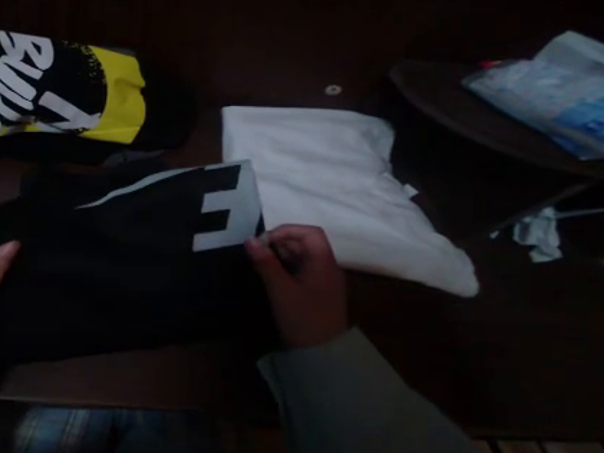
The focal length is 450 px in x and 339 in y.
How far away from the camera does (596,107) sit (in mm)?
508

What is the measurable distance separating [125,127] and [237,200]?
0.189 m

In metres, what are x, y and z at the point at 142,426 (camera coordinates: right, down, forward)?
(-0.168, 0.285, 0.508)

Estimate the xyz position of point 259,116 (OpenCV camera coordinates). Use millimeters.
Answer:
(-44, -179, 560)

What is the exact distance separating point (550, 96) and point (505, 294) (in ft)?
1.092

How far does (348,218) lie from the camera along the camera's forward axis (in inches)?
19.85

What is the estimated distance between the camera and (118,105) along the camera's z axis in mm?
415

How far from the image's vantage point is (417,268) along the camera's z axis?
0.511 meters

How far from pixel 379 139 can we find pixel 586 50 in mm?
211

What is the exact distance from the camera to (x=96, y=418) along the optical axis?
484 millimetres

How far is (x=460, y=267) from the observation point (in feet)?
1.786

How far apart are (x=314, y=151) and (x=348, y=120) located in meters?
0.111

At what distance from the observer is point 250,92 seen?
0.598 metres

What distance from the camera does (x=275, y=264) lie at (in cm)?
34.9

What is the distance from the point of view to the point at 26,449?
418 mm

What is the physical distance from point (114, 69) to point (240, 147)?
0.184 metres

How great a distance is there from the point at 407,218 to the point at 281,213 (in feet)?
0.467

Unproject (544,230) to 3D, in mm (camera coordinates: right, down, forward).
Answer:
(282, -5, 744)
